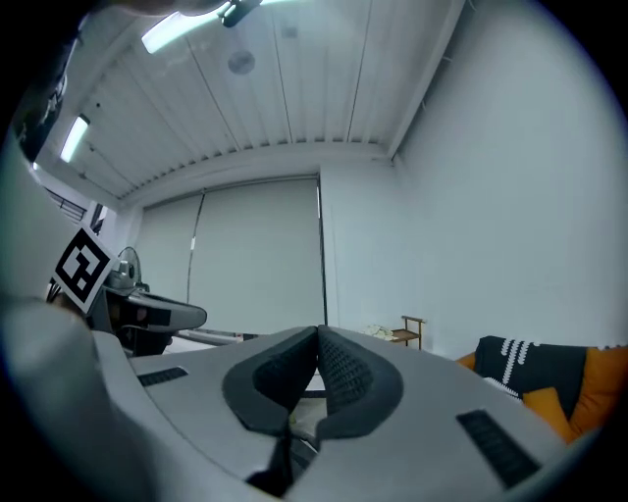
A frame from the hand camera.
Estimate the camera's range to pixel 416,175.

About 164.8 cm.

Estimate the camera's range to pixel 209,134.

About 165.2 cm.

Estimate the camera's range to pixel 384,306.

About 154.1 cm.

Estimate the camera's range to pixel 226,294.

About 179.6 cm.

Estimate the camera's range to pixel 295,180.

About 227.1 cm.

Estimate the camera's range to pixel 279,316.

About 172.8 cm.

